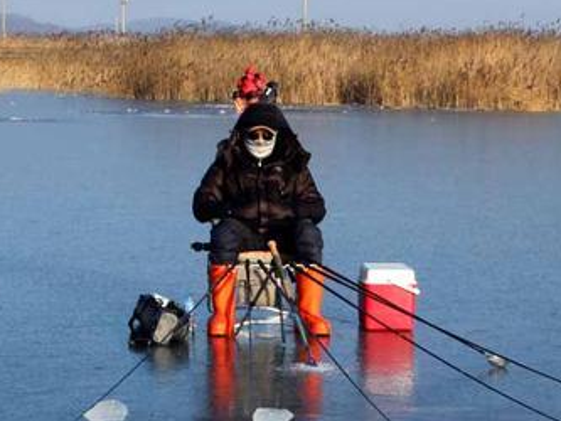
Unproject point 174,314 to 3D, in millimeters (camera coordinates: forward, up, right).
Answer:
(9962, -538, -550)

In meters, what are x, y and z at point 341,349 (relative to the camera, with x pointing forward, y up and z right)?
(9.99, -0.73, 0.32)

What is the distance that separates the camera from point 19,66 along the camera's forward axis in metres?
49.9

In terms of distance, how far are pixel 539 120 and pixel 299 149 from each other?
23715mm

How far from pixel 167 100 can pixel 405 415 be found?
33182mm

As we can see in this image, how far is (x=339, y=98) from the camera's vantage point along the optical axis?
3948 cm

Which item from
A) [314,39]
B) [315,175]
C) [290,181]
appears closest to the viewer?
[290,181]

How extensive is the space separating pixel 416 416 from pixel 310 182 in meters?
2.06

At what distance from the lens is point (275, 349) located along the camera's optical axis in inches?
391

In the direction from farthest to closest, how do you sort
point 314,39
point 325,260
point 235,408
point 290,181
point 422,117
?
point 314,39
point 422,117
point 325,260
point 290,181
point 235,408

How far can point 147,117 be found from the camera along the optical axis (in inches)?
1325

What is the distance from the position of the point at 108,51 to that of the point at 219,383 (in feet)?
132

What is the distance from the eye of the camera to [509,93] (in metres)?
37.7

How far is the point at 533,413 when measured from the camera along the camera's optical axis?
8.41 meters

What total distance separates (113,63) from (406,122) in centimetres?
1446

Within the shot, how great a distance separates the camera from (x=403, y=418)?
823cm

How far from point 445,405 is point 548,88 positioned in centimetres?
2969

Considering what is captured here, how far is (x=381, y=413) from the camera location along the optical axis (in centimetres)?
833

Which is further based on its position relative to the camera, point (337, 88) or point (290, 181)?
point (337, 88)

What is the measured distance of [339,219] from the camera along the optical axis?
16.1 m

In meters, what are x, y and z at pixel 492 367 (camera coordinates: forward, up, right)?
(9.47, -0.79, 1.06)

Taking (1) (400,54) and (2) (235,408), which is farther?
(1) (400,54)

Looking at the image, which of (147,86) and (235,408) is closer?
(235,408)
